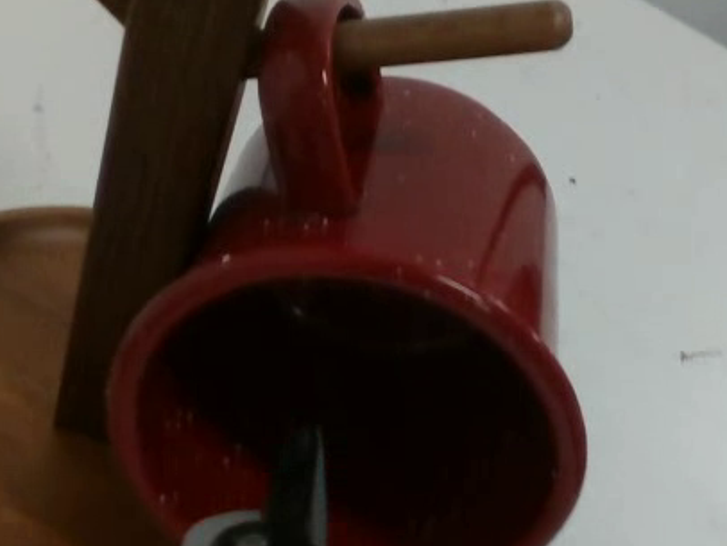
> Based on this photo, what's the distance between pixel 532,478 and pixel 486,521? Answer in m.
Going straight from pixel 532,478 to pixel 486,521 covers 0.020 m.
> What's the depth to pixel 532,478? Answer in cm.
Pixel 532,478 is at a depth of 23.3 cm.
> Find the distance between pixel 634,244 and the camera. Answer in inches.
The z-distance from the camera to pixel 634,244 is 18.1 in.
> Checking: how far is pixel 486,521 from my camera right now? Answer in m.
The camera is separated from pixel 486,521 by 0.246 m.
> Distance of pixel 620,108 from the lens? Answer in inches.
The distance from the camera to pixel 620,108 is 21.1 in.
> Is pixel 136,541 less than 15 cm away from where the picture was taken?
no
